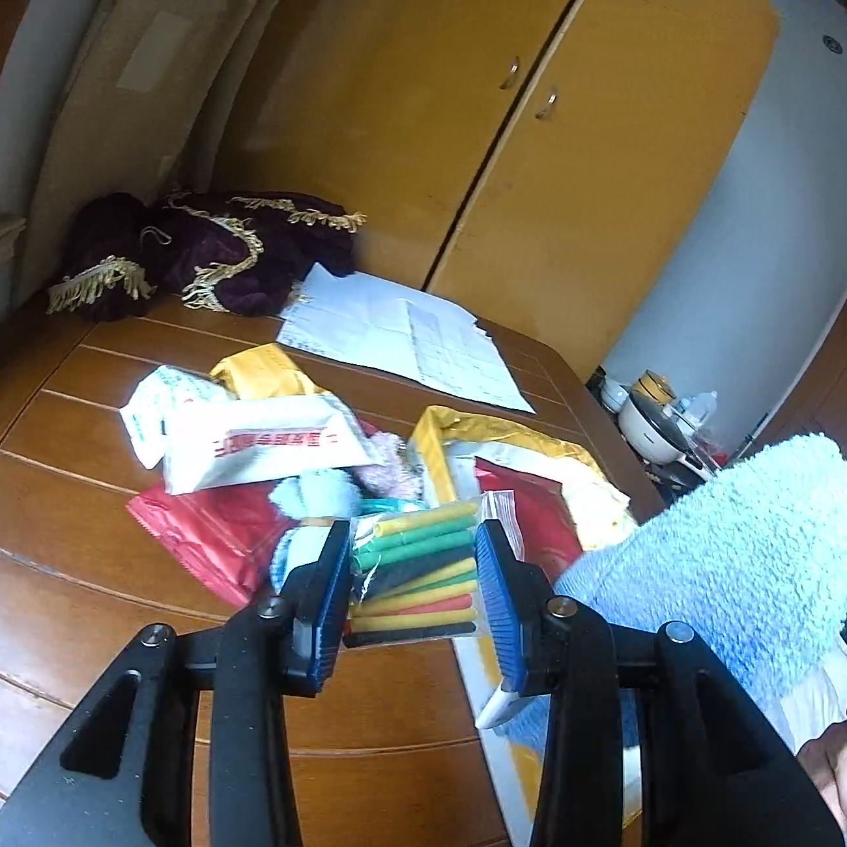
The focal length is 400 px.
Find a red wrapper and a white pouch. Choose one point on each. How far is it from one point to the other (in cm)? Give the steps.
Red wrapper: at (223, 533), depth ≈ 17.8 cm
White pouch: at (230, 442), depth ≈ 18.2 cm
Difference across the image ≈ 4.5 cm
Depth difference = 18.2 - 17.8 = 0.4 cm
Total distance = √(difference across the image² + depth difference²) = √(4.5² + 0.4²) = 4.5 cm
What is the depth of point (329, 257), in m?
0.510
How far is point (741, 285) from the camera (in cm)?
130.0
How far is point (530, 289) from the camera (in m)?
0.665
